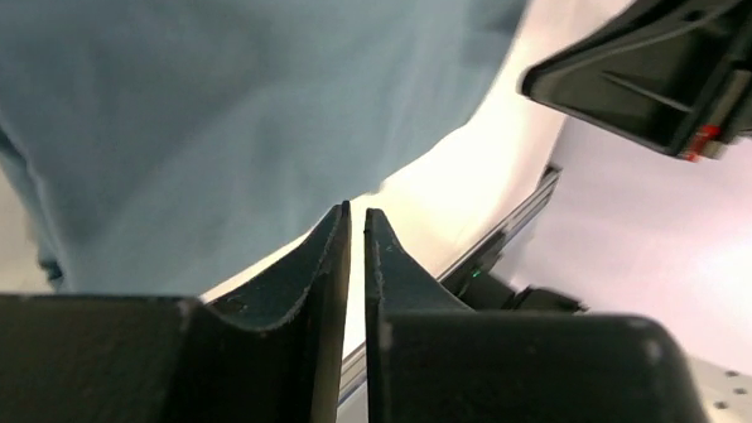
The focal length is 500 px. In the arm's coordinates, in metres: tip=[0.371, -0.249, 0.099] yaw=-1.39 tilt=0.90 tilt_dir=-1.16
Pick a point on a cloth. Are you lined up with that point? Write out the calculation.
Cloth: at (223, 38)
Spot straight below the gripper: (213, 124)
Error right in the picture ~ 0.012 m
Error up in the picture ~ 0.031 m
Picture right, in the arm's axes = (cos(yaw), sin(yaw)) = (cos(-1.39), sin(-1.39)) = (0.180, -0.984)
Picture up, in the arm's axes = (-sin(yaw), cos(yaw)) = (0.984, 0.180)
Move = error right * picture right + error up * picture up = 0.012 * (0.180, -0.984) + 0.031 * (0.984, 0.180) = (0.033, -0.006) m
New position = tip + move = (0.371, -0.249) + (0.033, -0.006) = (0.404, -0.255) m
Length of the move = sqrt(0.033**2 + (-0.006)**2) = 0.034 m
Lined up (within 0.02 m)? 0.034 >= 0.02, so no
